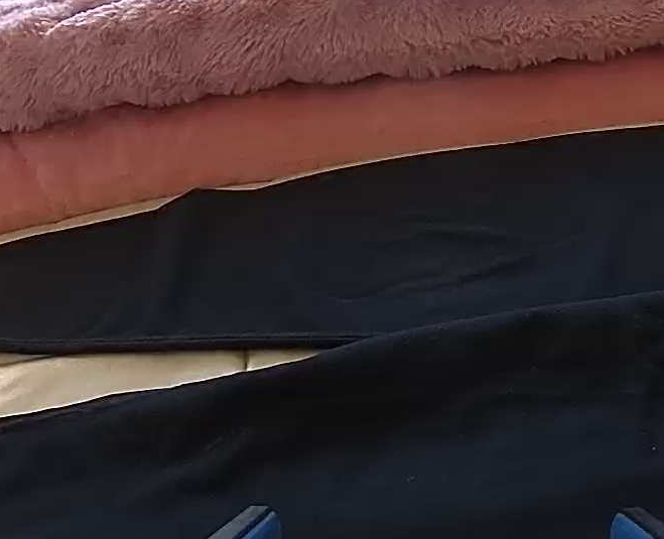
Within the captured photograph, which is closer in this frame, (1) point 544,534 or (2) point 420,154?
(1) point 544,534

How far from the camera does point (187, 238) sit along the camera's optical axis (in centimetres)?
51.6

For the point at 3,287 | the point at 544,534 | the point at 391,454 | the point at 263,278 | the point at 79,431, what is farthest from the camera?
the point at 3,287

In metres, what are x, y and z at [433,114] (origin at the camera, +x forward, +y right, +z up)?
(0.583, 0.078, 0.123)

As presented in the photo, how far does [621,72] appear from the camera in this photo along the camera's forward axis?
57.1cm

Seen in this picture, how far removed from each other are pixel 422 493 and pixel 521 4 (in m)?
0.408

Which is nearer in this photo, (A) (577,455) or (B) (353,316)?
(A) (577,455)

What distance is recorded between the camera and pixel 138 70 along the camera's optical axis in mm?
600

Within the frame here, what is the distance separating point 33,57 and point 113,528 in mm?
418

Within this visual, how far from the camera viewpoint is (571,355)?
1.213 ft

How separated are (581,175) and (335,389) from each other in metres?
0.233

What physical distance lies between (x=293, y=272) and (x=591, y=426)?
0.211 meters

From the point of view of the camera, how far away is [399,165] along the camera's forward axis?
0.533 metres

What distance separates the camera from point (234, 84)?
1.982 feet

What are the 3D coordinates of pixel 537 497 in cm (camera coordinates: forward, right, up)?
(32.3, 9.3, -10.4)

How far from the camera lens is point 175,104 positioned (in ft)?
2.037

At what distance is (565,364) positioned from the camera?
1.207 ft

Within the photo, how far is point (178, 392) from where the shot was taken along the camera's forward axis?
41.0 centimetres

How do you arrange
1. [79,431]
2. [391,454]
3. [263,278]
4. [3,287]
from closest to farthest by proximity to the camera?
[391,454]
[79,431]
[263,278]
[3,287]

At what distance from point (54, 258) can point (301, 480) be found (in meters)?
0.299

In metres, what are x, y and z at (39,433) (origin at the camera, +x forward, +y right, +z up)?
(0.420, -0.178, -0.094)

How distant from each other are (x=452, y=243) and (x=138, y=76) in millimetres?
311

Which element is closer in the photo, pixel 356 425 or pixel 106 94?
pixel 356 425
